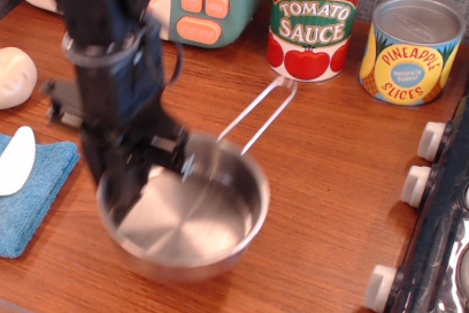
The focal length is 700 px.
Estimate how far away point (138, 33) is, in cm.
36.5
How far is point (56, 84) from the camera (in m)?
0.42
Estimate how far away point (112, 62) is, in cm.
35.4
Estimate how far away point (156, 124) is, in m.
0.38
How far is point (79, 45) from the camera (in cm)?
35.9
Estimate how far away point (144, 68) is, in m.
0.38
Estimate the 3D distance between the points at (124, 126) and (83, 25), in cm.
6.0
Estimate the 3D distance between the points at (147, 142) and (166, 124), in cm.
2.3
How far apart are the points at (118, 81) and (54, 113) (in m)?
0.07
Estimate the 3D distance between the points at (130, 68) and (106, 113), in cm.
2.9
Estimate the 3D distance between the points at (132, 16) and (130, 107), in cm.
5.5
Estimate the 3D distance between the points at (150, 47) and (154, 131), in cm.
4.6
